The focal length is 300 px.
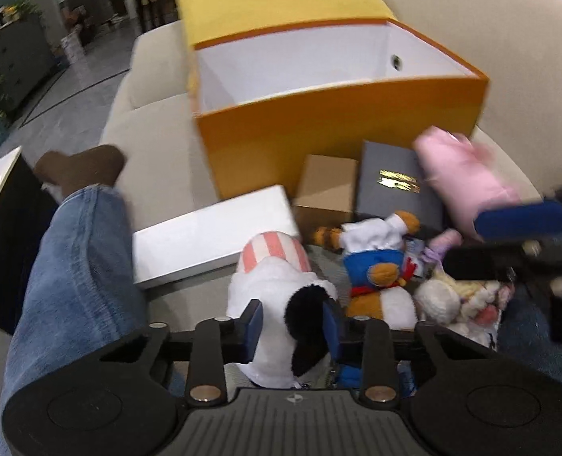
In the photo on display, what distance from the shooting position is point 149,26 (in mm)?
1808

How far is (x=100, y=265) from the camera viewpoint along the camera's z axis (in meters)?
0.20

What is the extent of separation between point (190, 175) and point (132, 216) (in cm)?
8.8

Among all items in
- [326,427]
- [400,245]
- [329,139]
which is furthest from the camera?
[329,139]

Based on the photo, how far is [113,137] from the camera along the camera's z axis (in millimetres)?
461

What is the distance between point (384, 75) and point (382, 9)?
22.8 centimetres

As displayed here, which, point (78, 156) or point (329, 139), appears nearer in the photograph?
point (329, 139)

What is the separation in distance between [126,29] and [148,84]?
9.240 feet

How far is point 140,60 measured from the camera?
0.52 m

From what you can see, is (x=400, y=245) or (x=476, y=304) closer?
(x=476, y=304)

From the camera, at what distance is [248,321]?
0.11 meters

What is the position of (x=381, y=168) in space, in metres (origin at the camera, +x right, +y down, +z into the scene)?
(0.082, -0.049, 0.232)

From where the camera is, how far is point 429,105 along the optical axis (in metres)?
0.24

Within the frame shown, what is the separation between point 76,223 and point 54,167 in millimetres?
264

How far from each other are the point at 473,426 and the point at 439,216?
0.20m

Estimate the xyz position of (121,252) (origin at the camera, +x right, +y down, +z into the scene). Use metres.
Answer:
(-0.143, 0.021, 0.237)

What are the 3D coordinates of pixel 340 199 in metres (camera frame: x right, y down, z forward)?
(0.045, -0.022, 0.225)

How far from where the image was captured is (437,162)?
19.5 centimetres

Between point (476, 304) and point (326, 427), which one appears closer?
point (326, 427)

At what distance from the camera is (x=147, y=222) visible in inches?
12.70

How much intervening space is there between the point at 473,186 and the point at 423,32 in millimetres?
467

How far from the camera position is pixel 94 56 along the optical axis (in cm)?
197.3

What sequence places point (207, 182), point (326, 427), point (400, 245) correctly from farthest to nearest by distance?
point (207, 182) > point (400, 245) > point (326, 427)
